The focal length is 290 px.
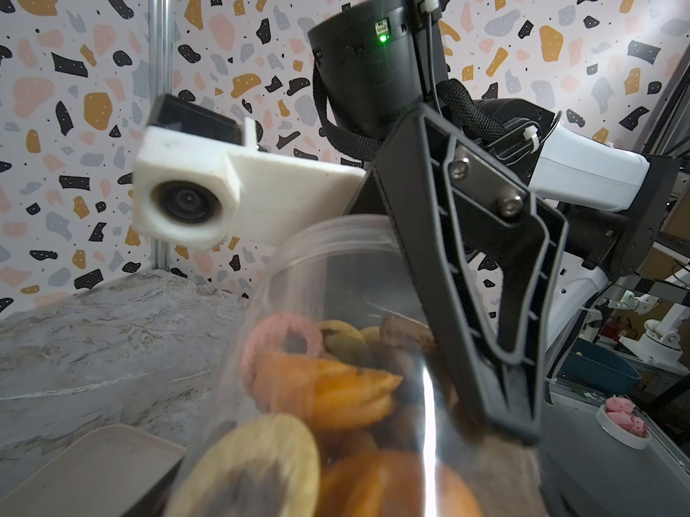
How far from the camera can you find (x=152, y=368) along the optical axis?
0.483 metres

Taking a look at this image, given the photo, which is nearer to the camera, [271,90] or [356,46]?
[356,46]

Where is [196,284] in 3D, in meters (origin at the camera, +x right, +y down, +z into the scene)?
(-0.362, 0.061, 0.745)

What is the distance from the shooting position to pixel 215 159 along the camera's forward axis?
107mm

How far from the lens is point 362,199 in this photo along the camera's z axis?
109 millimetres

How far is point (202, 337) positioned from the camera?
576 millimetres

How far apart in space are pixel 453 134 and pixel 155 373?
0.549 meters

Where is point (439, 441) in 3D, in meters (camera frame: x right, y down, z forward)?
(0.018, 0.032, 0.051)

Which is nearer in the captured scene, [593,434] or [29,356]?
[29,356]

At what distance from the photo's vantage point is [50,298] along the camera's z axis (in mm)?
598

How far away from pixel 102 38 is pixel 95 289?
17.67 inches

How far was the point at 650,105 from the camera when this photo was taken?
1.716 feet

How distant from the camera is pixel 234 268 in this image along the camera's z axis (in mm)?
777

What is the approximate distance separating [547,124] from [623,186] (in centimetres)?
15.3

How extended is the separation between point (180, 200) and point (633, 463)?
82.9 centimetres

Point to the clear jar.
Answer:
[316, 277]

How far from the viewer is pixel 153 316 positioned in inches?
23.65

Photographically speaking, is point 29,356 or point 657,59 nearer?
point 29,356
